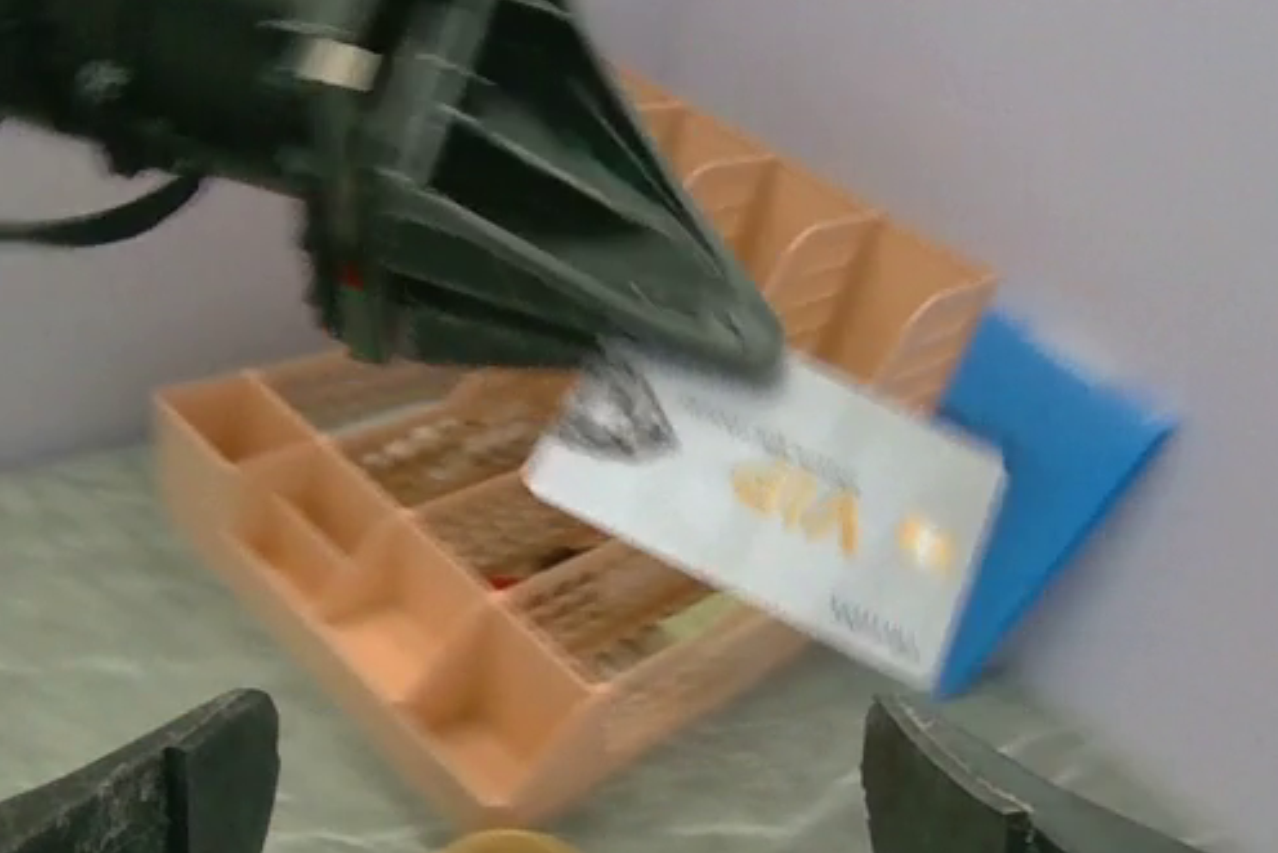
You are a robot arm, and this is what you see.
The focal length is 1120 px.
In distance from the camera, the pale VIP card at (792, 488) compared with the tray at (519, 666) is closer.
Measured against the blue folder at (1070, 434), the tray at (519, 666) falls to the left in the image.
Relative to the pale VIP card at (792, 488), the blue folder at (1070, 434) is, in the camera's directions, 25.4 cm right, 7.6 cm up and 48.1 cm forward.
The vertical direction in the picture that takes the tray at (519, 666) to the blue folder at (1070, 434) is up.
